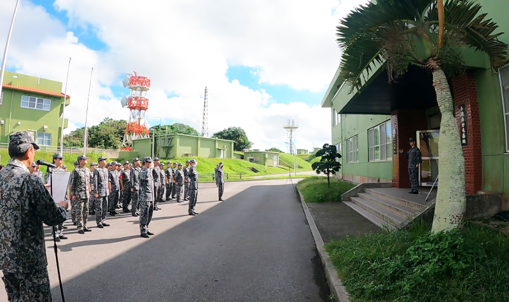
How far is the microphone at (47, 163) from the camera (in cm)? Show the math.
Edges: (35, 161), (56, 166)
Physical span parallel to the image plane ≈ 38.5 cm
Apparent span = √((56 − 35)² + (166 − 161)²) = 22 px
Focal length ≈ 280 px
Distance = focal length × physical span / apparent span = 280 × 38.5 / 22 = 490.0 cm
